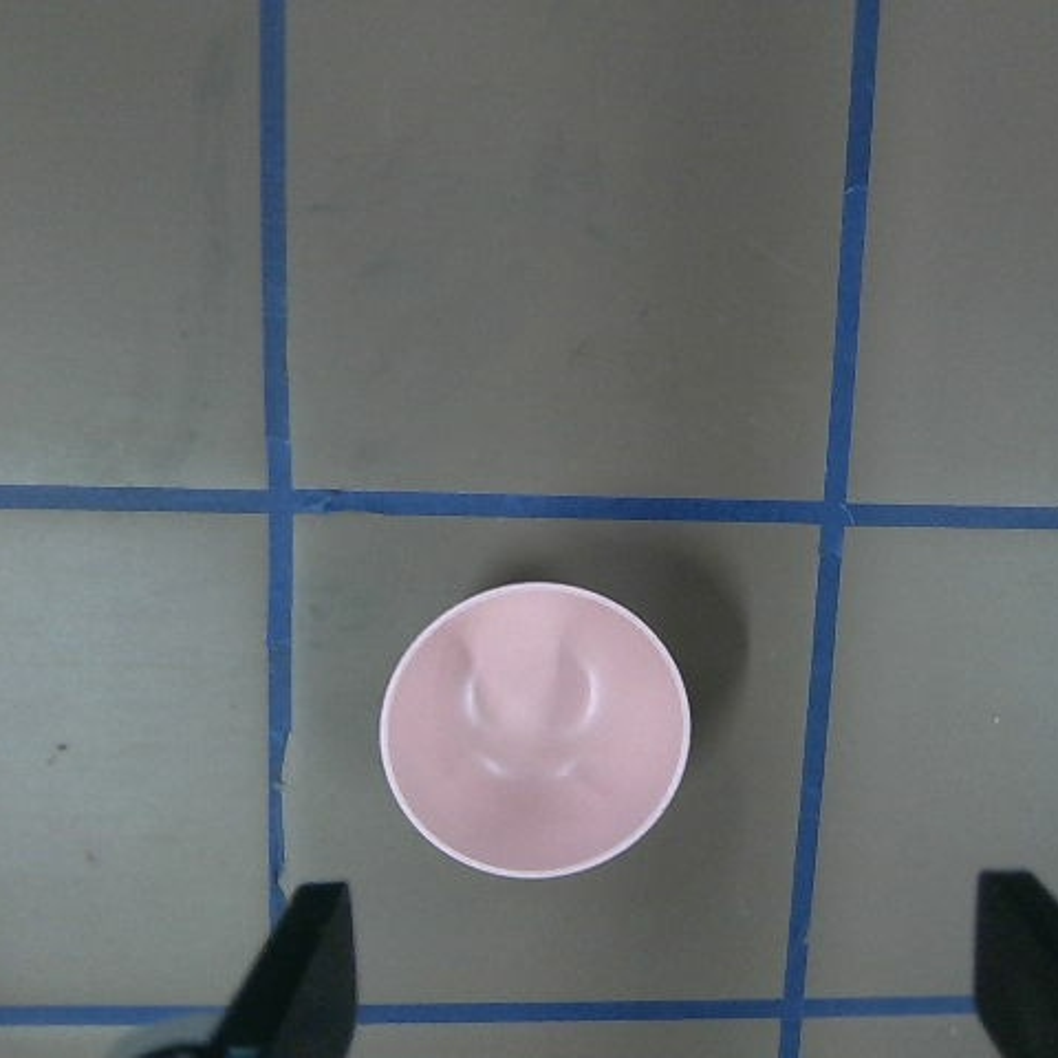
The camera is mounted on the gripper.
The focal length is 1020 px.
**20 centimeters: is the bowl wider than that? True or false?**
false

